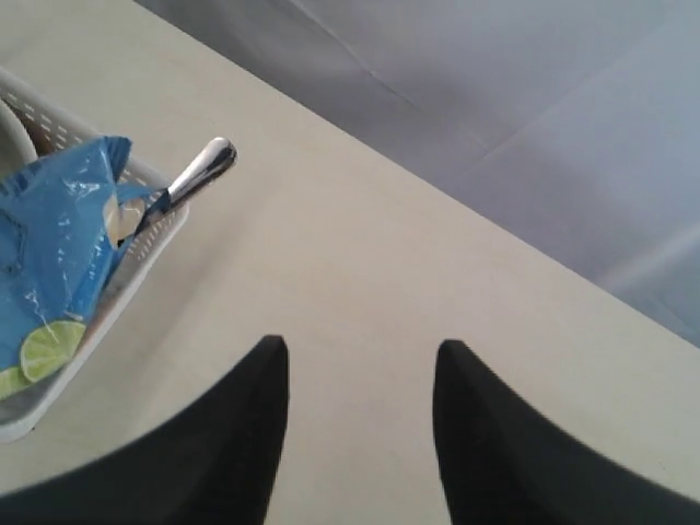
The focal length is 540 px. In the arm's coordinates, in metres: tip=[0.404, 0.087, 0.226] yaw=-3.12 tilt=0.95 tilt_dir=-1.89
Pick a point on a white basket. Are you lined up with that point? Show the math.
White basket: at (23, 409)
Going straight down, the gripper lands at: (163, 487)
Gap right in the image ≈ -0.074 m
Gap up in the image ≈ 0.019 m
Image right, in the arm's axes = (cos(yaw), sin(yaw)) = (cos(-3.12), sin(-3.12)) = (-1.000, -0.022)
Image up, in the arm's axes = (-sin(yaw), cos(yaw)) = (0.022, -1.000)
Move = gap right × image right + gap up × image up = -0.074 × (-1.000, -0.022) + 0.019 × (0.022, -1.000) = (0.074, -0.017) m
Goal = tip + move = (0.404, 0.087) + (0.074, -0.017) = (0.478, 0.070) m
Distance to move = √(0.074² + (-0.017)²) = 0.076 m
Lined up (within 0.02 m)? 0.076 ≥ 0.02, so no
